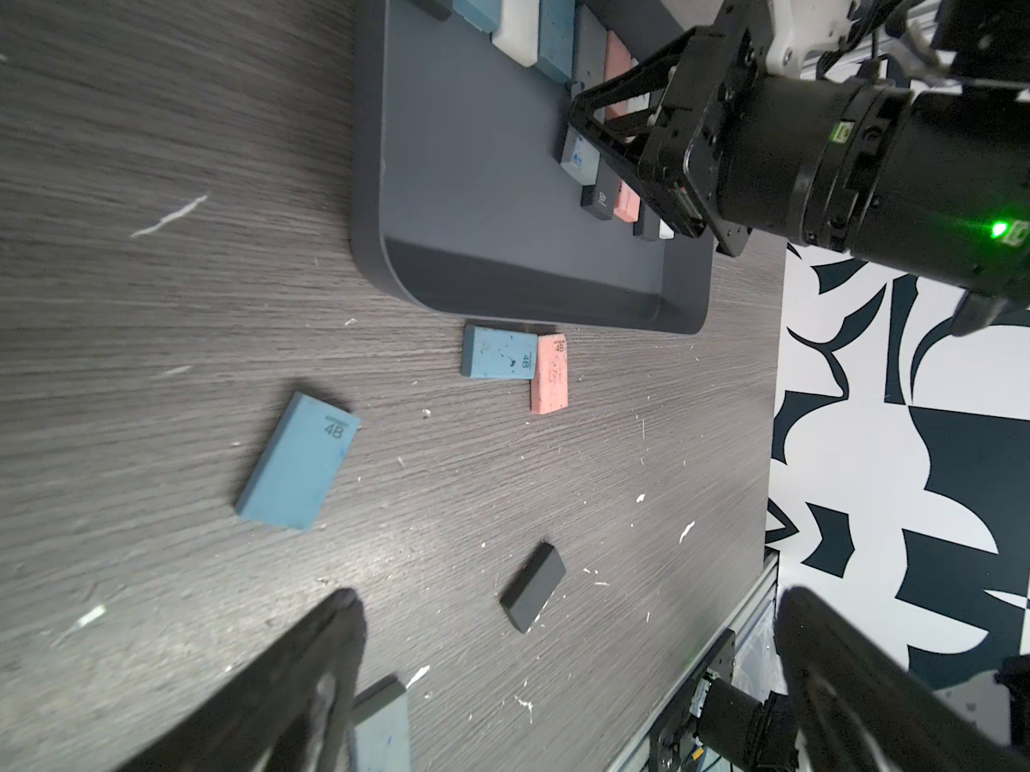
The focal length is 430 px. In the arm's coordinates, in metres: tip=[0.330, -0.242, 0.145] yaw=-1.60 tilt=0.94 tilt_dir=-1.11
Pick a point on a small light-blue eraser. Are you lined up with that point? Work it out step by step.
Small light-blue eraser: at (308, 445)
Where the gripper would land, going straight down: (333, 492)
Gap right in the image ≈ -0.009 m
Gap up in the image ≈ 0.020 m
Image right, in the arm's axes = (cos(yaw), sin(yaw)) = (cos(-1.60), sin(-1.60)) = (-0.029, -1.000)
Image up, in the arm's axes = (-sin(yaw), cos(yaw)) = (1.000, -0.029)
Move = gap right × image right + gap up × image up = -0.009 × (-0.029, -1.000) + 0.020 × (1.000, -0.029) = (0.020, 0.008) m
Goal = tip + move = (0.330, -0.242) + (0.020, 0.008) = (0.350, -0.234) m
Length of the move = √(0.020² + 0.008²) = 0.022 m
Lined up (within 0.02 m)? 0.022 ≥ 0.02, so no
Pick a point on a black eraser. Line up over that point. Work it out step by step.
Black eraser: at (523, 601)
Where the gripper would land, going straight down: (333, 492)
Gap right in the image ≈ 0.106 m
Gap up in the image ≈ -0.093 m
Image right, in the arm's axes = (cos(yaw), sin(yaw)) = (cos(-1.60), sin(-1.60)) = (-0.029, -1.000)
Image up, in the arm's axes = (-sin(yaw), cos(yaw)) = (1.000, -0.029)
Move = gap right × image right + gap up × image up = 0.106 × (-0.029, -1.000) + (-0.093) × (1.000, -0.029) = (-0.096, -0.103) m
Goal = tip + move = (0.330, -0.242) + (-0.096, -0.103) = (0.234, -0.345) m
Length of the move = √((-0.096)² + (-0.103)²) = 0.141 m
Lined up before moving (within 0.02 m)? 0.141 ≥ 0.02, so no
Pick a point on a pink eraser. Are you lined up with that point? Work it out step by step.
Pink eraser: at (548, 389)
Where the gripper would land, going straight down: (333, 492)
Gap right in the image ≈ 0.125 m
Gap up in the image ≈ 0.027 m
Image right, in the arm's axes = (cos(yaw), sin(yaw)) = (cos(-1.60), sin(-1.60)) = (-0.029, -1.000)
Image up, in the arm's axes = (-sin(yaw), cos(yaw)) = (1.000, -0.029)
Move = gap right × image right + gap up × image up = 0.125 × (-0.029, -1.000) + 0.027 × (1.000, -0.029) = (0.023, -0.126) m
Goal = tip + move = (0.330, -0.242) + (0.023, -0.126) = (0.353, -0.368) m
Length of the move = √(0.023² + (-0.126)²) = 0.128 m
Lined up (within 0.02 m)? 0.128 ≥ 0.02, so no
